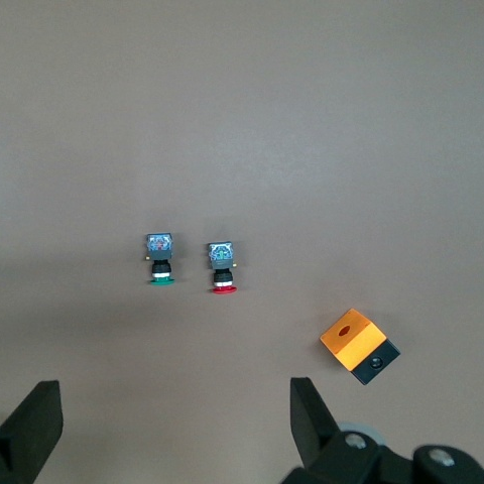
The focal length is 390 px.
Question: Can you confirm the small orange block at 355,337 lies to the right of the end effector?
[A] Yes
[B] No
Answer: A

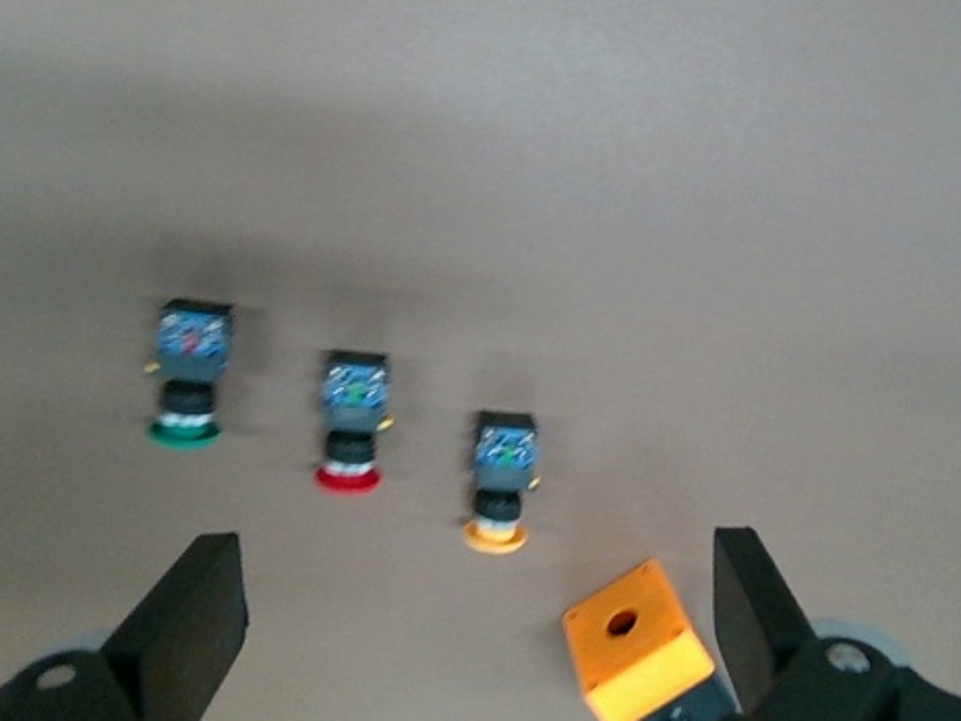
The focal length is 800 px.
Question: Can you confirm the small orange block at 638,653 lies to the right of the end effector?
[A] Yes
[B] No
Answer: A

